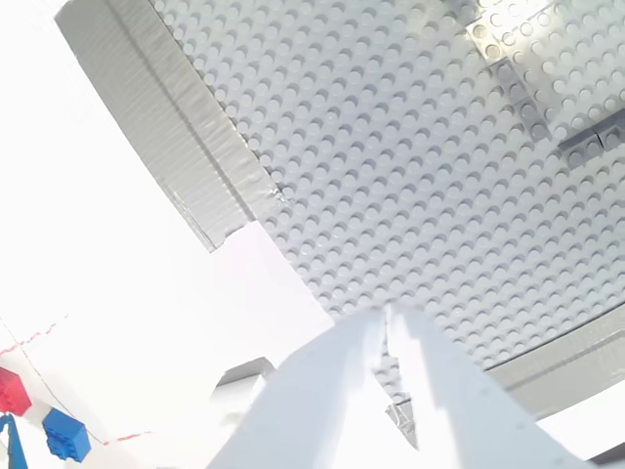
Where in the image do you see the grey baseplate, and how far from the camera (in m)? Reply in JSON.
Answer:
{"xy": [410, 147], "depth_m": 0.197}

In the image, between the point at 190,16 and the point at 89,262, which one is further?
the point at 89,262

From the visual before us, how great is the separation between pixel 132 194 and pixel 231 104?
2.78 inches

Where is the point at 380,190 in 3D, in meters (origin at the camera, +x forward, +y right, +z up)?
(0.206, 0.014, 0.009)

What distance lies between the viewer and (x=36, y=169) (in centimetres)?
23.9

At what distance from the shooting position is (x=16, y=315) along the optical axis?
289mm

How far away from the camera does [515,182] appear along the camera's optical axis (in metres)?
0.194

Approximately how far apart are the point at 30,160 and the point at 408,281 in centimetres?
20.4

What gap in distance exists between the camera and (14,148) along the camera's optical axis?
23.7 cm

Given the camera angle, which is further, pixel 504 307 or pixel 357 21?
pixel 504 307

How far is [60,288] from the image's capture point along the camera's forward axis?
0.876ft

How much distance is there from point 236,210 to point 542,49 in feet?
0.459

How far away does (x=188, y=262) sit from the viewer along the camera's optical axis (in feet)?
0.788

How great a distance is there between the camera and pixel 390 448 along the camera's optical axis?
0.865 ft

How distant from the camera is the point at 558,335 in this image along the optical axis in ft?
0.713

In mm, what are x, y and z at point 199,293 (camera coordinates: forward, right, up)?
(246, -68, -38)

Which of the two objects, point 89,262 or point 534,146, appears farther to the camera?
point 89,262

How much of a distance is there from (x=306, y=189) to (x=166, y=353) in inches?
5.09
